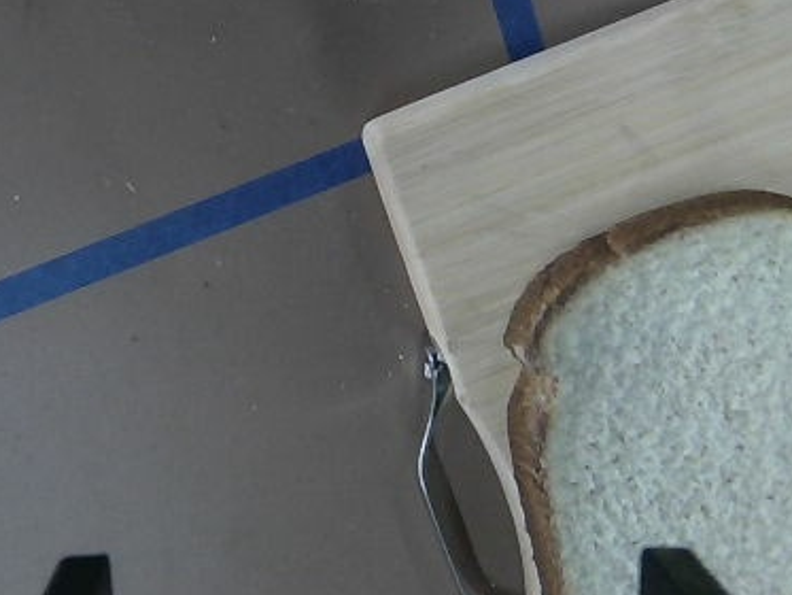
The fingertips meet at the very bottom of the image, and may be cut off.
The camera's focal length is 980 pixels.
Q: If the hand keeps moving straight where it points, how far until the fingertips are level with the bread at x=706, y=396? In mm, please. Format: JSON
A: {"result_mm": 102}
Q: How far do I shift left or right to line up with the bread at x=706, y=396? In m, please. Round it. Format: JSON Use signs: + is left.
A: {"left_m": -0.10}
